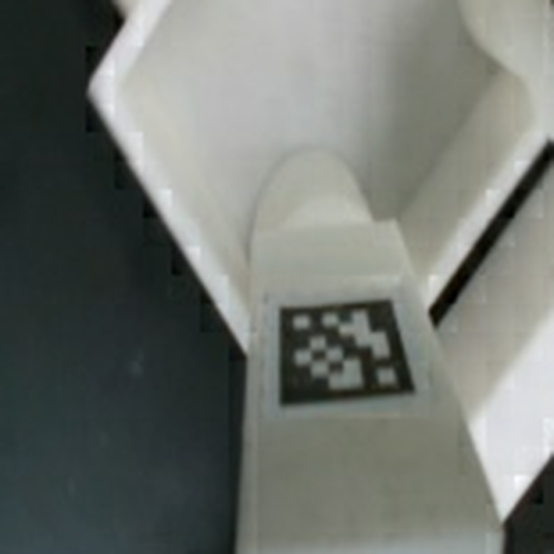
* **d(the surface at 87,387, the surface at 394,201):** 88 mm
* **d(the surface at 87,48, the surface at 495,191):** 97 mm
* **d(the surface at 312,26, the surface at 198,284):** 49 mm
